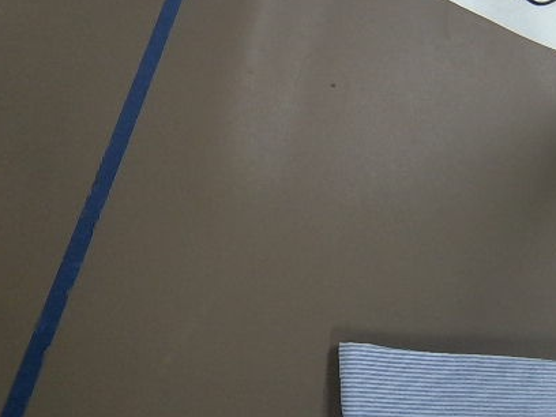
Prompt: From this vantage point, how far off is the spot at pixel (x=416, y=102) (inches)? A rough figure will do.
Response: About 18 inches

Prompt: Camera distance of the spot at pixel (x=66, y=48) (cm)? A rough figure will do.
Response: About 38 centimetres

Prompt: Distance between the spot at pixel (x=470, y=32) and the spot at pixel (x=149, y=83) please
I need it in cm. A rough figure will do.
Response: About 26 centimetres

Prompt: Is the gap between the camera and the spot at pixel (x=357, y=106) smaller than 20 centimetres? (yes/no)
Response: No

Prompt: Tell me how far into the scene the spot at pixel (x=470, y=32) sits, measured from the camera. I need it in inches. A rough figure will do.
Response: About 19 inches

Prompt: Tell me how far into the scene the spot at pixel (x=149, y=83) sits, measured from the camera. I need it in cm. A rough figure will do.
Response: About 39 centimetres

